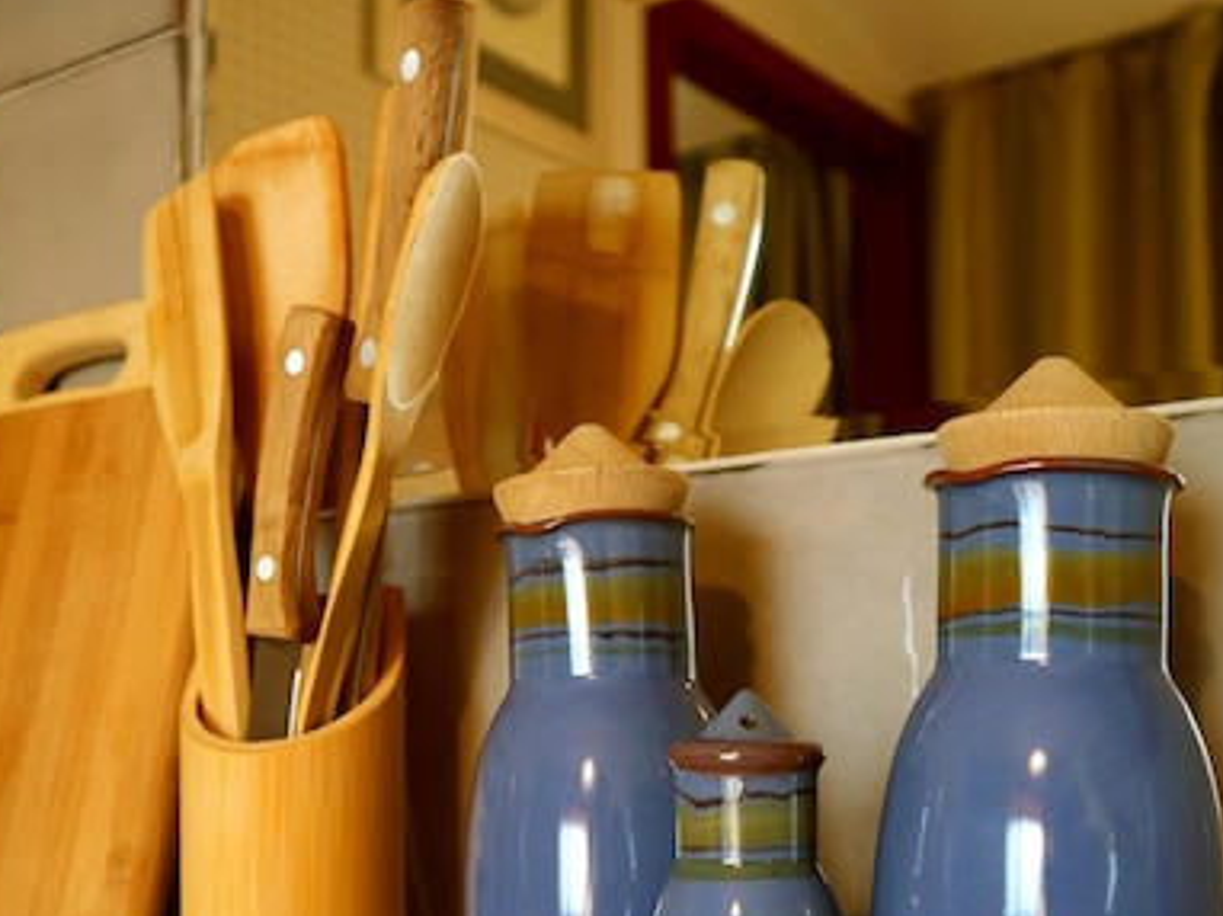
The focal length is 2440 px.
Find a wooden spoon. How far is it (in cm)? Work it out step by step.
Pixel: (398, 408)
Opposite edges: (308, 728), (462, 152)
Apparent span = sqrt((462 - 308)**2 + (728 - 152)**2) = 596 px
Real span ~ 19.6 cm
Depth = focal length * real span / apparent span = 2440 * 19.6 / 596 = 80.2 cm
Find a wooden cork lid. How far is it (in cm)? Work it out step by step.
Pixel: (1054, 424)
Opposite edges: (939, 430), (1166, 421)
Apparent span = sqrt((1166 - 939)**2 + (430 - 421)**2) = 227 px
Real span ~ 6.2 cm
Depth = focal length * real span / apparent span = 2440 * 6.2 / 227 = 66.6 cm
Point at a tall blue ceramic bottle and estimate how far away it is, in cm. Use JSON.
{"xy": [1051, 843], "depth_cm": 64.8}
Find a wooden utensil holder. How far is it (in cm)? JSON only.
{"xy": [289, 911], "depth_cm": 82.7}
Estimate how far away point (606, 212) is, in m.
0.933
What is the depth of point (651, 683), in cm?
76.4
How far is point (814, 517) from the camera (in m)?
0.845
